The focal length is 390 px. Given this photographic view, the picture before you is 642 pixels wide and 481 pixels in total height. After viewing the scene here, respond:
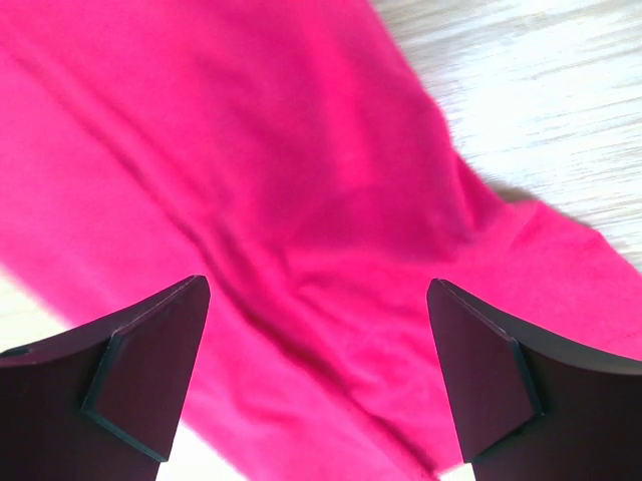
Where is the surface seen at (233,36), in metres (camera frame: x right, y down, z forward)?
(-0.036, -0.082, 0.158)

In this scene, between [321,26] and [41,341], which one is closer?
[41,341]

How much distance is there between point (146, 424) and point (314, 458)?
0.178m

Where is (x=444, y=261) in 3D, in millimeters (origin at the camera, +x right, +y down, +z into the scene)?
(59, 10, 190)

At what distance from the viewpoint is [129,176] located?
18.8 centimetres

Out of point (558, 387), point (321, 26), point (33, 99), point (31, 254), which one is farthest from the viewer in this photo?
point (31, 254)

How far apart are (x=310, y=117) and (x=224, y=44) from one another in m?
0.045

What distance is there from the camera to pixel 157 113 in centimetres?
17.2

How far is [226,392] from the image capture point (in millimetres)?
233

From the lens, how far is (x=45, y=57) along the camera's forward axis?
0.559 feet

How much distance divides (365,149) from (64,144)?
14.5 cm

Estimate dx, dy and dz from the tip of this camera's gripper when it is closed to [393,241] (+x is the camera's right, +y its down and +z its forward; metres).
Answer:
(0.037, -0.018, 0.039)

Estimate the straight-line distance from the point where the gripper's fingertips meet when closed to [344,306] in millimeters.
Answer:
57

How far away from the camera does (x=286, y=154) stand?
0.176m

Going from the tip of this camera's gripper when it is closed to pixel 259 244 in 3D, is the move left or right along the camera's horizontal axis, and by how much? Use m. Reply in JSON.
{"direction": "left", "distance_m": 0.028}

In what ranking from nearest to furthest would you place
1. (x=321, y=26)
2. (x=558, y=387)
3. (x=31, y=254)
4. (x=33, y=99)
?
1. (x=558, y=387)
2. (x=321, y=26)
3. (x=33, y=99)
4. (x=31, y=254)

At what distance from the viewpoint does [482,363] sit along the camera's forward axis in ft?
0.325

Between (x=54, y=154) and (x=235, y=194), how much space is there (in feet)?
0.306

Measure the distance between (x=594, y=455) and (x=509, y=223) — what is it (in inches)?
5.14

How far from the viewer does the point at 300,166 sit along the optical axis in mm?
178

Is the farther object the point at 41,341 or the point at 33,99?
the point at 33,99

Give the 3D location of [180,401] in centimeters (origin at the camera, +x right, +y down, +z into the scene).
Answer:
(-4.5, 5.1, 12.2)

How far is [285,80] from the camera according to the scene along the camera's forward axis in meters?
0.165

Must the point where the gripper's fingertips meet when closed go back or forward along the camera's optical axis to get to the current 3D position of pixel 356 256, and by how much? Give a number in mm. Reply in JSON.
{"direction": "forward", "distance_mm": 43}

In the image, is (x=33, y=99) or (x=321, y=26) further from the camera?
(x=33, y=99)

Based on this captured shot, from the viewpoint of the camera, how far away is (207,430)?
0.251m

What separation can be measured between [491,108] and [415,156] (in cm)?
3.6
